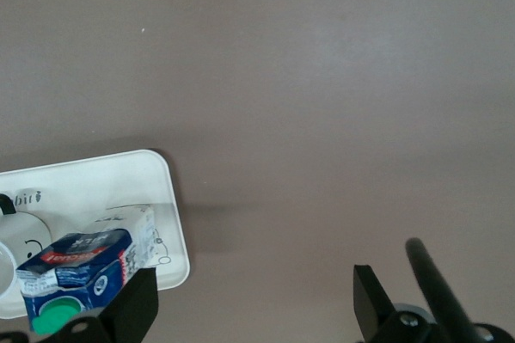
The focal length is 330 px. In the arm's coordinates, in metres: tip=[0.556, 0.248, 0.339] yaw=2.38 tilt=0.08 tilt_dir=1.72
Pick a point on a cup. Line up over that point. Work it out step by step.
Cup: at (17, 244)
Going straight down, the gripper lands at: (253, 152)
Gap right in the image: about -0.302 m
Gap up in the image: about -0.098 m
Image right, in the arm's axes = (cos(yaw), sin(yaw)) = (cos(2.38), sin(2.38)) = (-0.724, 0.690)
Image up, in the arm's axes = (-sin(yaw), cos(yaw)) = (-0.690, -0.724)
Move = gap right * image right + gap up * image up = -0.302 * (-0.724, 0.690) + (-0.098) * (-0.690, -0.724) = (0.286, -0.137) m
New position = tip + move = (0.556, 0.248) + (0.286, -0.137) = (0.842, 0.111) m
Length of the move = sqrt(0.286^2 + (-0.137)^2) = 0.317 m
Lined up before the move (within 0.02 m)? 0.317 >= 0.02, so no
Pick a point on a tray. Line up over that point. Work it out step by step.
Tray: at (164, 199)
Going straight down, the gripper lands at: (253, 152)
Gap right in the image: about -0.133 m
Gap up in the image: about -0.066 m
Image right, in the arm's axes = (cos(yaw), sin(yaw)) = (cos(2.38), sin(2.38)) = (-0.724, 0.690)
Image up, in the arm's axes = (-sin(yaw), cos(yaw)) = (-0.690, -0.724)
Move = gap right * image right + gap up * image up = -0.133 * (-0.724, 0.690) + (-0.066) * (-0.690, -0.724) = (0.142, -0.044) m
New position = tip + move = (0.556, 0.248) + (0.142, -0.044) = (0.698, 0.204) m
Length of the move = sqrt(0.142^2 + (-0.044)^2) = 0.149 m
Lined up before the move (within 0.02 m)? 0.149 >= 0.02, so no
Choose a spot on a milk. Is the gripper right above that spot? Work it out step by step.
Milk: at (72, 273)
Going straight down, the gripper lands at: (253, 152)
Gap right in the image: about -0.166 m
Gap up in the image: about -0.072 m
Image right, in the arm's axes = (cos(yaw), sin(yaw)) = (cos(2.38), sin(2.38)) = (-0.724, 0.690)
Image up, in the arm's axes = (-sin(yaw), cos(yaw)) = (-0.690, -0.724)
Move = gap right * image right + gap up * image up = -0.166 * (-0.724, 0.690) + (-0.072) * (-0.690, -0.724) = (0.170, -0.062) m
New position = tip + move = (0.556, 0.248) + (0.170, -0.062) = (0.726, 0.186) m
Length of the move = sqrt(0.170^2 + (-0.062)^2) = 0.181 m
Lined up (within 0.02 m)? 0.181 >= 0.02, so no
